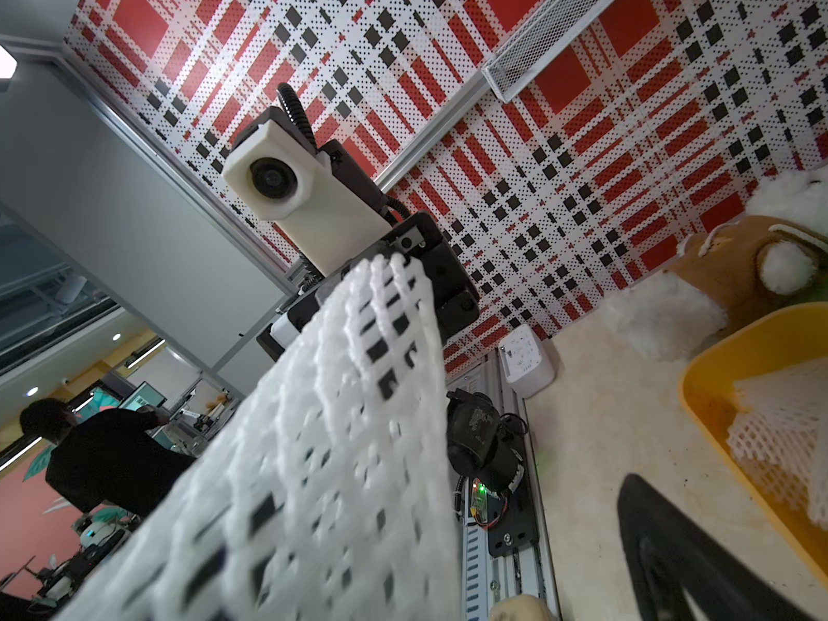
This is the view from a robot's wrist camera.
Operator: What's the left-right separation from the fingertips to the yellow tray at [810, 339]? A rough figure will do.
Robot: Best guess: 37 centimeters to the right.
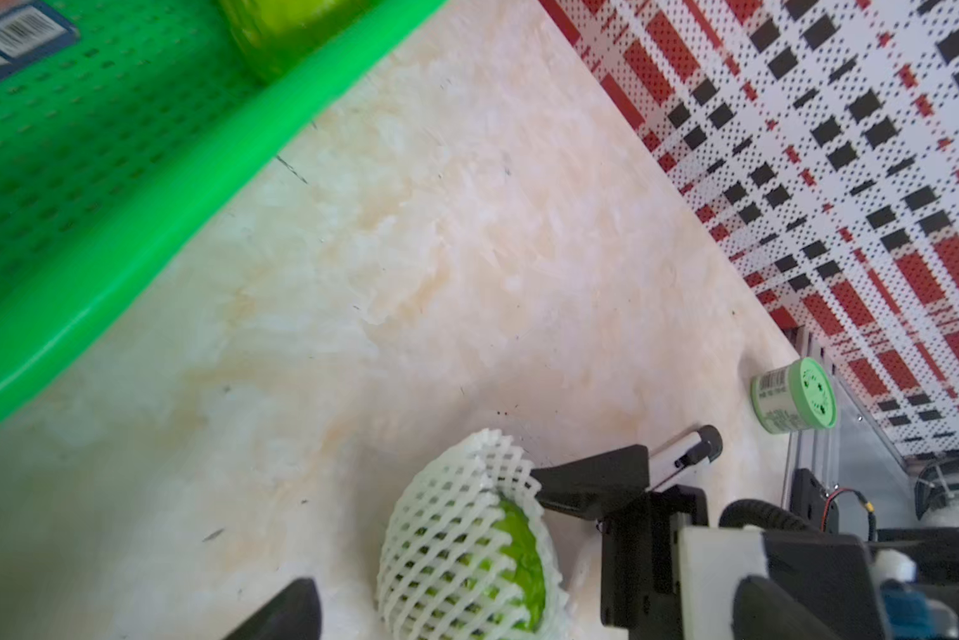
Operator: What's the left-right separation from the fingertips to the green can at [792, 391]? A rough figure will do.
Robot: Best guess: 26 centimeters to the right.
